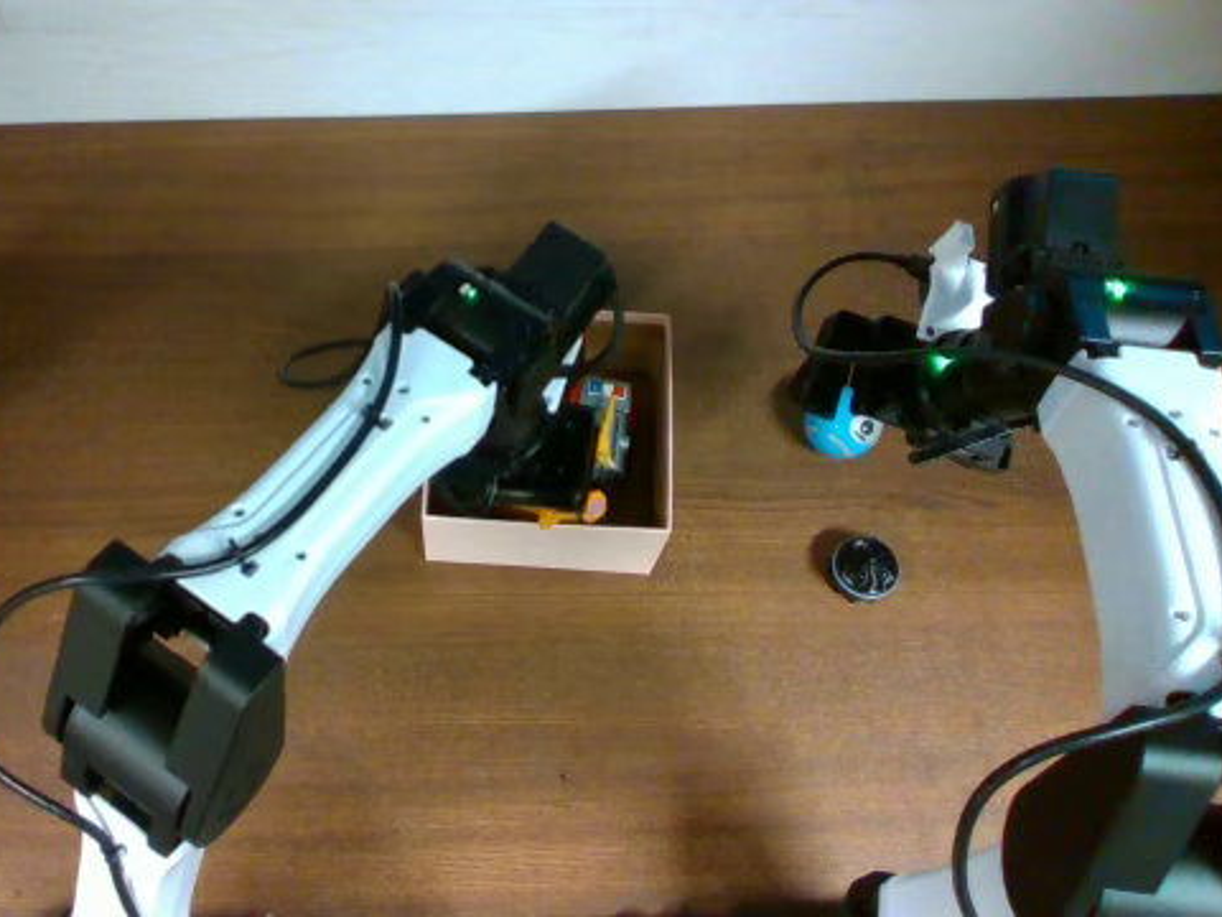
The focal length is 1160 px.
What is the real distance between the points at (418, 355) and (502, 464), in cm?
16.8
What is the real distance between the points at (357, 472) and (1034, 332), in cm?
32.9
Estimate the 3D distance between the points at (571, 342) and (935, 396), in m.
0.218
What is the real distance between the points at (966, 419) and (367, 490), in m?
0.374
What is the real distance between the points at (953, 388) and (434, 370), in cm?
31.8
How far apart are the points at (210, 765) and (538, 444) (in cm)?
31.0
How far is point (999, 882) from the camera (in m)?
0.548
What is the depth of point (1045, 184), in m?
0.618
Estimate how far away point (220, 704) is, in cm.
45.9
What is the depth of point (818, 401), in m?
0.727
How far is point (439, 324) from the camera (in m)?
0.568
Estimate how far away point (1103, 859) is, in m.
0.435
